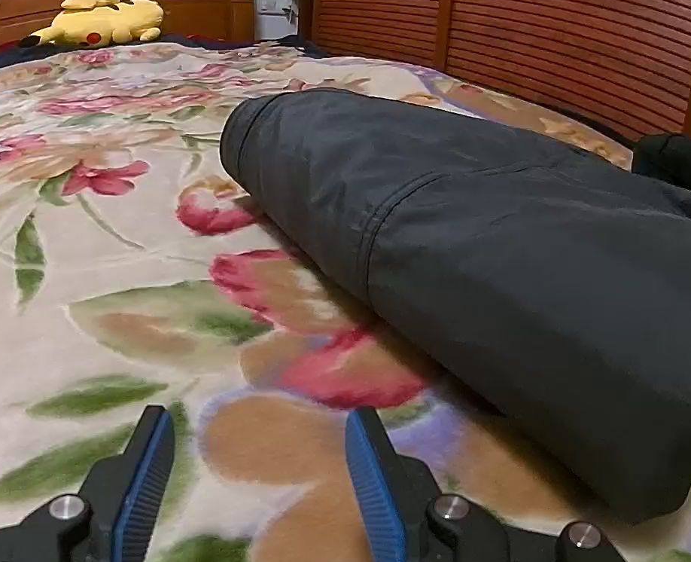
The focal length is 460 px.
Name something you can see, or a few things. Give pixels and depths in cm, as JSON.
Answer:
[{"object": "yellow plush toy", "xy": [105, 22], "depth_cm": 122.2}]

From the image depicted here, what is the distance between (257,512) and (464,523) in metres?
0.099

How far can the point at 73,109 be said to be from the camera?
2.294 ft

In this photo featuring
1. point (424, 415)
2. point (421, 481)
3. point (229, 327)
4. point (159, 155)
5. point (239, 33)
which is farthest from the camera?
point (239, 33)

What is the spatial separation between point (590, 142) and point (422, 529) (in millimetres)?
734

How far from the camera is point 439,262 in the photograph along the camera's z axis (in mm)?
184

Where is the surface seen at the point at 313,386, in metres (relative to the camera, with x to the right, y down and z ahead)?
(-0.014, 0.048, 0.209)

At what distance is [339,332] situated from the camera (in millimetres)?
248

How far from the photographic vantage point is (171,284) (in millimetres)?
269

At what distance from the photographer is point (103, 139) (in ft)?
1.714

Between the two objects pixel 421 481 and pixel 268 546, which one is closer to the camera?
pixel 421 481

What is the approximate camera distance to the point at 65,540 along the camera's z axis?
5.7 centimetres

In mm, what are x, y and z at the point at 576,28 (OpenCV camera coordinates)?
(504, -518, 775)

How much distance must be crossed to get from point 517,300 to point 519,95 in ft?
3.189

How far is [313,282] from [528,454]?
0.546ft

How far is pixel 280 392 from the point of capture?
203 millimetres

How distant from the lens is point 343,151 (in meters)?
0.232

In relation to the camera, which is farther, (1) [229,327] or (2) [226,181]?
(2) [226,181]
